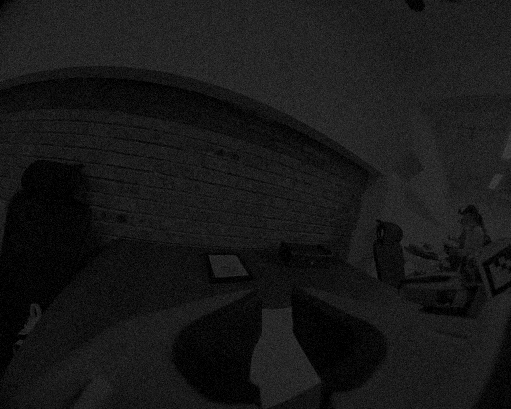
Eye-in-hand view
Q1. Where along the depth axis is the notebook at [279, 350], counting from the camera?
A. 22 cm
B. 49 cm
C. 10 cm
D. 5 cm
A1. A

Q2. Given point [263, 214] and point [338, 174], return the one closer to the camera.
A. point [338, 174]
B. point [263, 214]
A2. B

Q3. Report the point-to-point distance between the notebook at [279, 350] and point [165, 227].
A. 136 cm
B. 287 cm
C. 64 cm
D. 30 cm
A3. C

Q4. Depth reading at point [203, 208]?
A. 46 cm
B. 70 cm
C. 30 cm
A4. B

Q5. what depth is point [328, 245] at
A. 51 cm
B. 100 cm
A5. B

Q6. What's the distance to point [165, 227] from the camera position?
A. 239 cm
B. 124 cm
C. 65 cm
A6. C

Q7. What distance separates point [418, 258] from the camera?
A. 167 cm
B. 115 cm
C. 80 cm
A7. B

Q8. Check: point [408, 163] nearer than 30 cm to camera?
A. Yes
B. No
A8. B

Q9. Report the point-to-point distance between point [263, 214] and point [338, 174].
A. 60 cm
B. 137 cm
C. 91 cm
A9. A

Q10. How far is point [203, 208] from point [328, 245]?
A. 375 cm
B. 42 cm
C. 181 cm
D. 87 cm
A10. D

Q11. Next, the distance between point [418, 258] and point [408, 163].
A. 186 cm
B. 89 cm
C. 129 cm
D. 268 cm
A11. C

